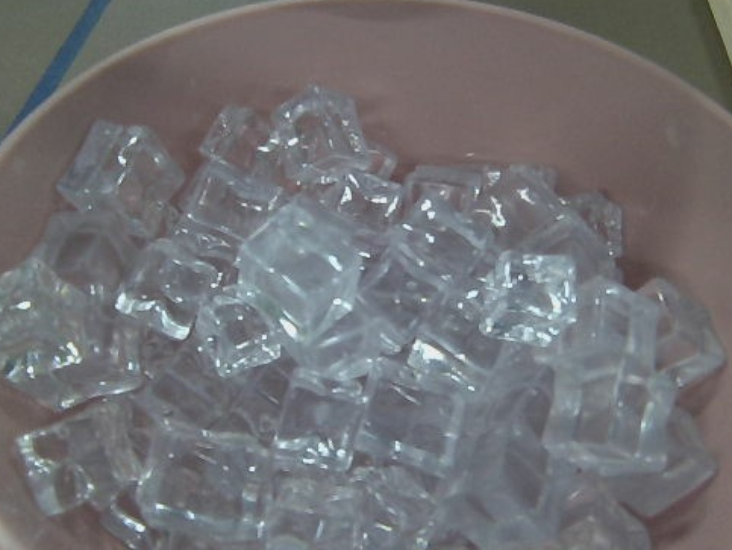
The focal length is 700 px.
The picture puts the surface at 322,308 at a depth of 0.18 meters.
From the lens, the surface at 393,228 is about 0.21 meters away.
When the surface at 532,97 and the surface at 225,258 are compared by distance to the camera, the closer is the surface at 225,258.
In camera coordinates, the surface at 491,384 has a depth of 0.18 meters.
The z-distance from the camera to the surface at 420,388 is 0.18 meters.
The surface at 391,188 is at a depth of 0.22 meters.
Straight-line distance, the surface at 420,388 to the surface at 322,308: 0.03 meters.
